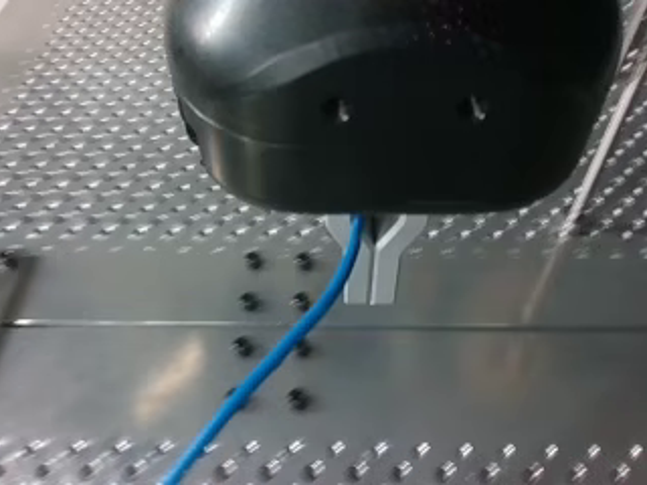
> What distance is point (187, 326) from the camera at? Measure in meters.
0.332 meters
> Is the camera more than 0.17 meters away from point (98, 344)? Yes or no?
Yes
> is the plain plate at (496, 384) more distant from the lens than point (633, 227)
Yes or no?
No
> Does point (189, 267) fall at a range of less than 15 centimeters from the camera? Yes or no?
No
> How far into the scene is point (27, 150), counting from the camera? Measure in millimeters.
431 millimeters
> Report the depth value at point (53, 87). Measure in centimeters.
48.3 centimeters
